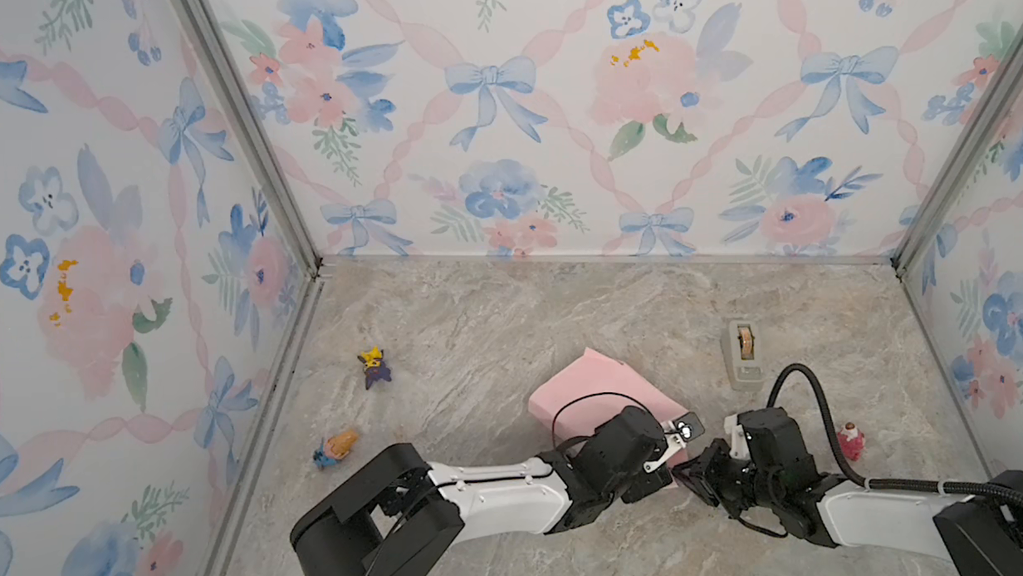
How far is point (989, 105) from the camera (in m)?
0.998
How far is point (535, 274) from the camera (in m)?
1.229
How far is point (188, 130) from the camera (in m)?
0.896
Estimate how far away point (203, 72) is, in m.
0.932
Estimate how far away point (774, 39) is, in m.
0.951
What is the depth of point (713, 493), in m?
0.839
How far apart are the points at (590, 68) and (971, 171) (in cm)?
69.0
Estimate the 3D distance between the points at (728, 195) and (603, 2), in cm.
43.1
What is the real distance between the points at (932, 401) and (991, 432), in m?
0.103
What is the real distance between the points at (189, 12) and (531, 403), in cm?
73.7
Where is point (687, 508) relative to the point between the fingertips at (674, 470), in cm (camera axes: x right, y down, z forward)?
1.7, 5.4, -1.1
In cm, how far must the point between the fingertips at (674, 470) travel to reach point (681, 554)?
12.0
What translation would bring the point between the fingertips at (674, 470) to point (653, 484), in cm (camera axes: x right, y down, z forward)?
-4.9, -1.1, -12.4
